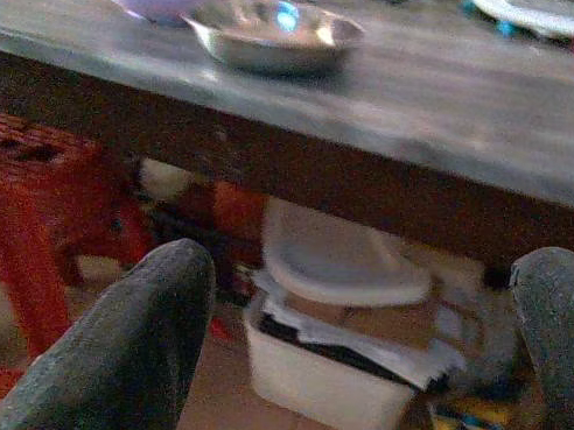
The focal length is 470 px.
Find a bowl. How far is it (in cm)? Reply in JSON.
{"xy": [310, 32], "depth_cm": 39.1}
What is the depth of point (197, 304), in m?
0.089
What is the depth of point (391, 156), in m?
0.299
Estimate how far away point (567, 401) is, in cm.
7.9
